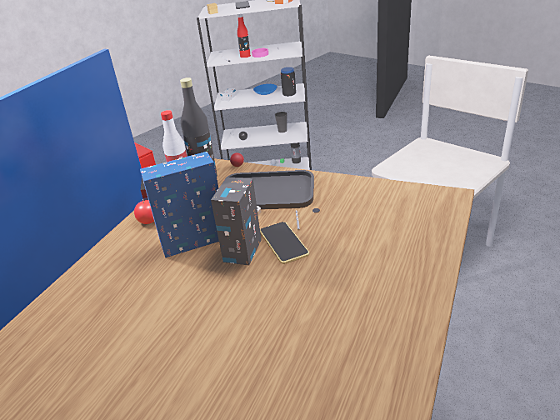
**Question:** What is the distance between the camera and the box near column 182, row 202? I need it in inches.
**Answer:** Looks like 43.0 inches.

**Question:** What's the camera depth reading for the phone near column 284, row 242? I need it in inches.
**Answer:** 45.1 inches or so.

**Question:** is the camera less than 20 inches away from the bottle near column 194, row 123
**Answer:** no

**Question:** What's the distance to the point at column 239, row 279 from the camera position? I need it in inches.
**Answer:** I'd say 41.8 inches.

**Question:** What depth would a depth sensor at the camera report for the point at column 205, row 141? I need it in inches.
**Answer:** The depth is 53.8 inches.

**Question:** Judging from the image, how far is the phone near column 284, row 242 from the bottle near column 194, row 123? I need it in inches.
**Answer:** Roughly 17.2 inches in a straight line.

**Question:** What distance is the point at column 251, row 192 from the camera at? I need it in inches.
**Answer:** Depth: 42.3 inches.

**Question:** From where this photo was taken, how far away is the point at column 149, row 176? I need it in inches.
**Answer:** 41.1 inches from the camera.

